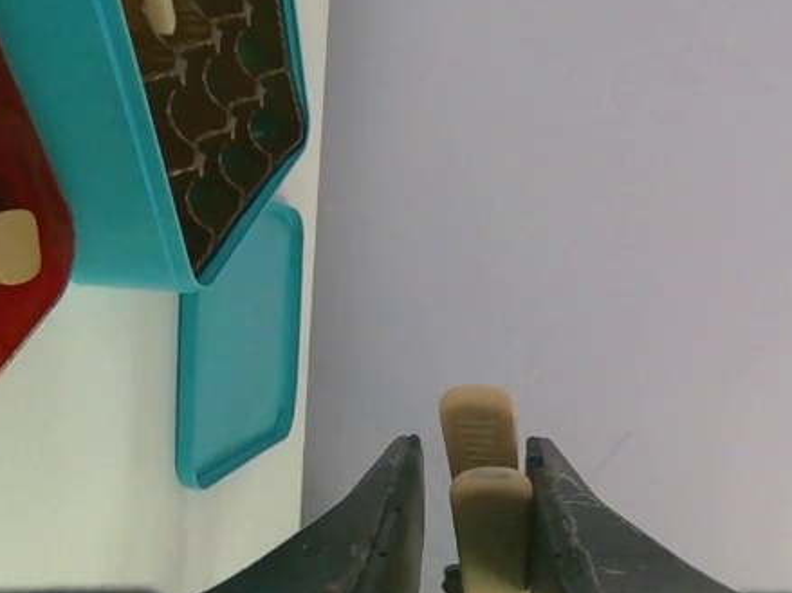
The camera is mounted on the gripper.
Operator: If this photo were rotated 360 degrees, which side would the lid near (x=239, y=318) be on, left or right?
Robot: left
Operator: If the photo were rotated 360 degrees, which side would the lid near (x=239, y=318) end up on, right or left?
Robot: left
